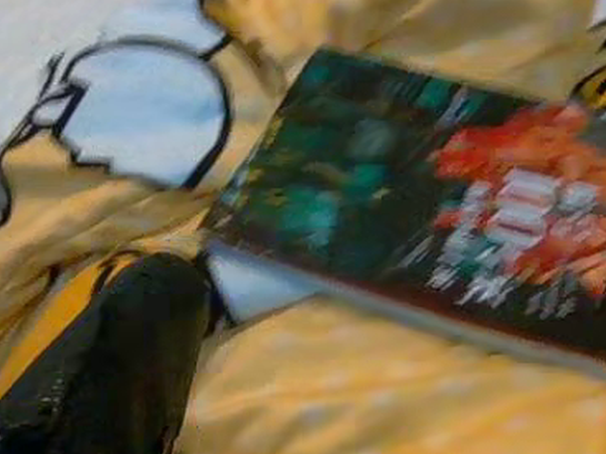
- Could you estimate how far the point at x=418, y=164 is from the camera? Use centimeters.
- 31.3 cm
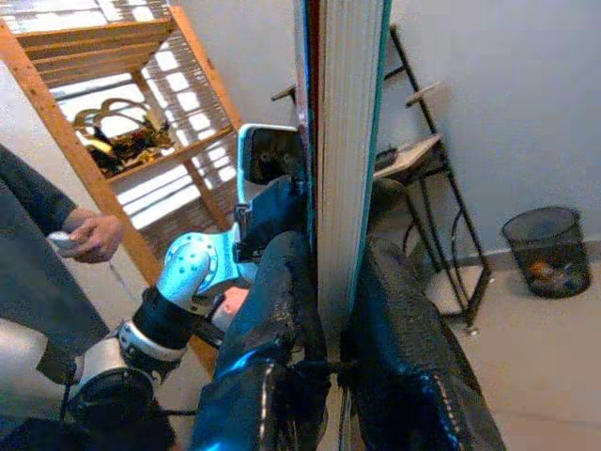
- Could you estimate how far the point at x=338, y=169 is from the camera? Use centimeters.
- 6.1 cm
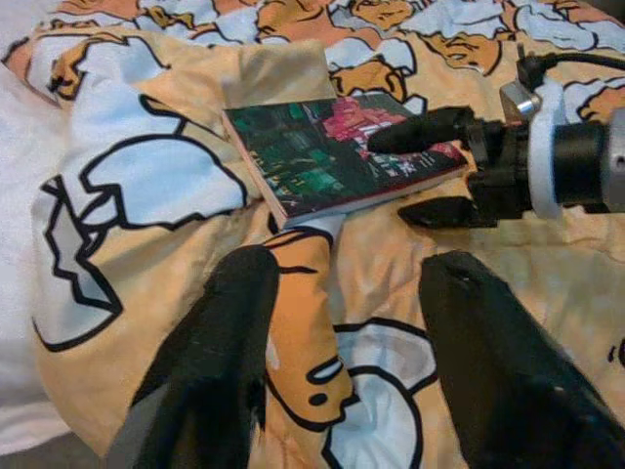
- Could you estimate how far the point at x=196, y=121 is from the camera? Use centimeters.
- 34.1 cm
